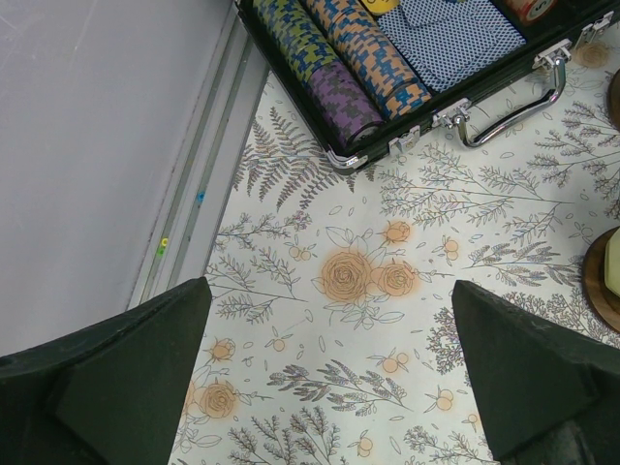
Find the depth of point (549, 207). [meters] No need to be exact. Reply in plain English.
The camera is separated from point (549, 207) by 0.32 meters.
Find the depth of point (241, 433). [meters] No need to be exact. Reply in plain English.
The camera is separated from point (241, 433) by 0.32 meters.
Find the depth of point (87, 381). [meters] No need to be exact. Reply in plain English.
The camera is separated from point (87, 381) by 0.08 meters.
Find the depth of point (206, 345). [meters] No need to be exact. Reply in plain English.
The camera is separated from point (206, 345) by 0.35 meters.
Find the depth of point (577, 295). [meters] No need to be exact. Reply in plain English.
The camera is separated from point (577, 295) by 0.30 meters.
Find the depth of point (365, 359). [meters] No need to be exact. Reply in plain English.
The camera is separated from point (365, 359) by 0.32 meters.
